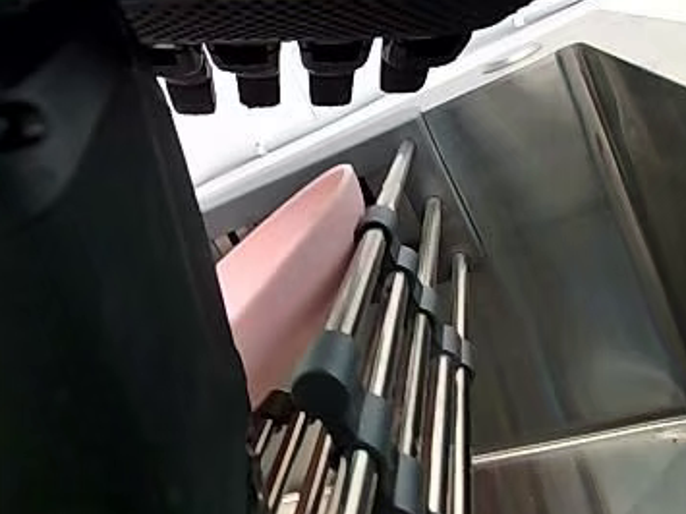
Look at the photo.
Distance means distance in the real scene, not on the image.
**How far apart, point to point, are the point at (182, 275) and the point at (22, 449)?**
2.1 centimeters

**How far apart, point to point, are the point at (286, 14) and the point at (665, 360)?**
27.6 centimeters

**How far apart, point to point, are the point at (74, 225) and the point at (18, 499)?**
2.5 centimeters

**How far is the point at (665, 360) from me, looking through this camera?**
28.4 centimeters

